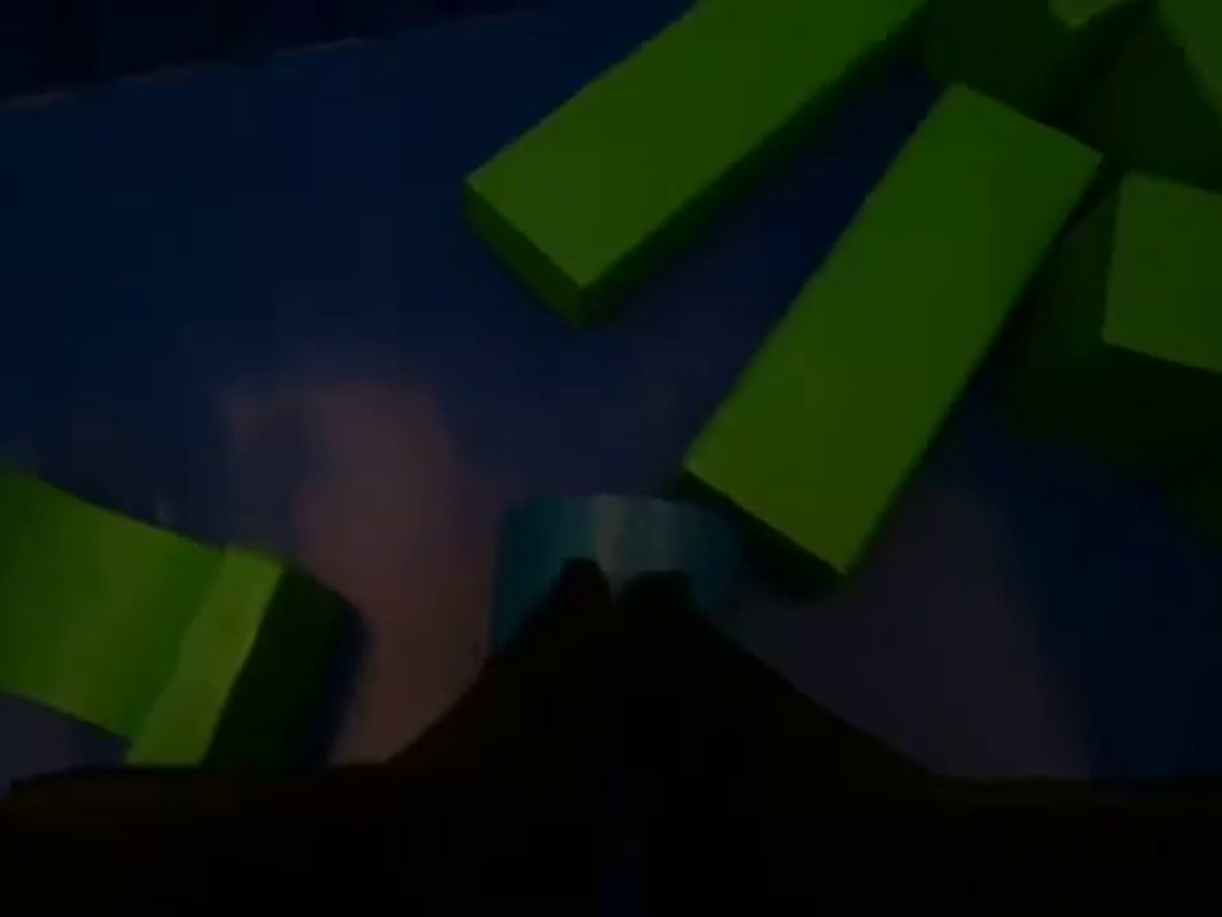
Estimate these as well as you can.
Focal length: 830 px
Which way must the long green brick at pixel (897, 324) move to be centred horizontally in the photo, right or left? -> left
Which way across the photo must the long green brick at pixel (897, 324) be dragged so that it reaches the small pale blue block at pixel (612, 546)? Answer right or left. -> left
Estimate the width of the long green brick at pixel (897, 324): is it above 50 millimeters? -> No
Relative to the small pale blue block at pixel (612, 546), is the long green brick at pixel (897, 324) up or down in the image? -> up
